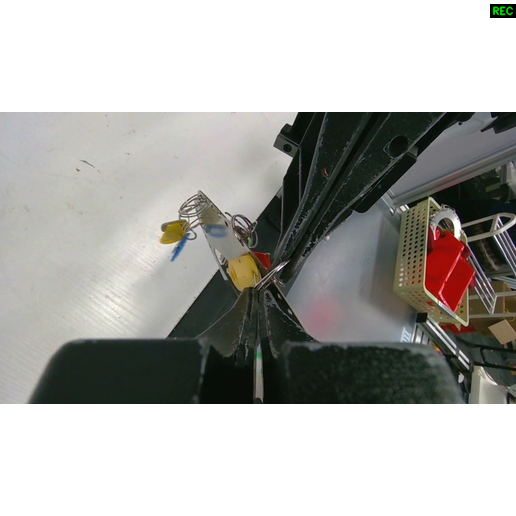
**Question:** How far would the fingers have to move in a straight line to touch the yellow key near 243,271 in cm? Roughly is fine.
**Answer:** about 2 cm

